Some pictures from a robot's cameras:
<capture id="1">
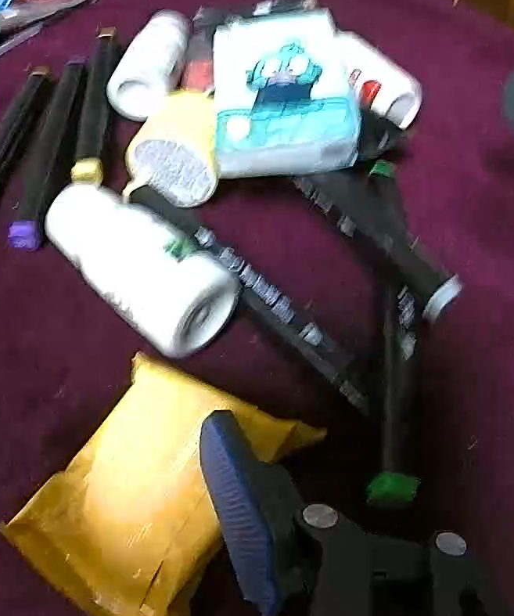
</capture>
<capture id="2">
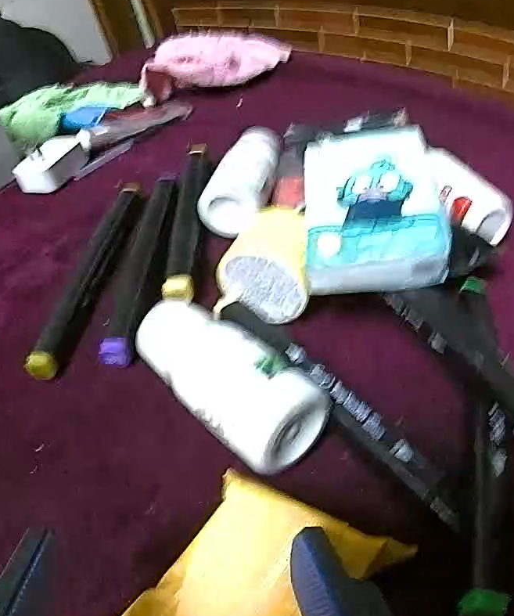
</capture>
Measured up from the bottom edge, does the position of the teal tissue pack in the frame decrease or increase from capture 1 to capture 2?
Decrease

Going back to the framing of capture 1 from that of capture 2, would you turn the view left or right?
Right

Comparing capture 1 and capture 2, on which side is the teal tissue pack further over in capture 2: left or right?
Right

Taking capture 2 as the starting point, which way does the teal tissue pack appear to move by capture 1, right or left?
Left

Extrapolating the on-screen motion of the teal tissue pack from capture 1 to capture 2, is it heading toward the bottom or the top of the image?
The bottom

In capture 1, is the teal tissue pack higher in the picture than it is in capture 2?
Yes

